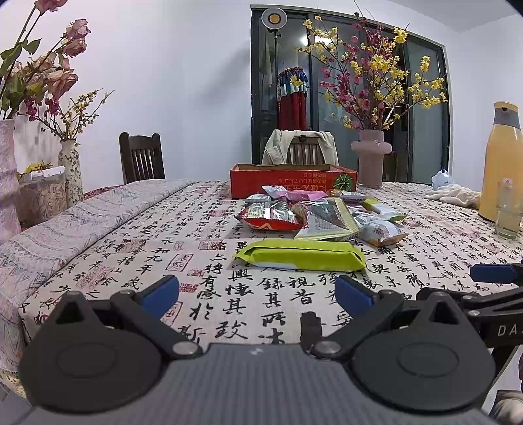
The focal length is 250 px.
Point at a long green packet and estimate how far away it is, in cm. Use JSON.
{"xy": [299, 255], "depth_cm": 25.7}
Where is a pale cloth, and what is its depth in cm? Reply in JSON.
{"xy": [456, 196], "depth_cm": 54.5}
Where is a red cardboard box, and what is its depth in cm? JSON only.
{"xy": [292, 180], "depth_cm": 58.8}
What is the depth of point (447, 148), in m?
2.15
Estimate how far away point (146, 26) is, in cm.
97.1
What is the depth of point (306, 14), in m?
1.79
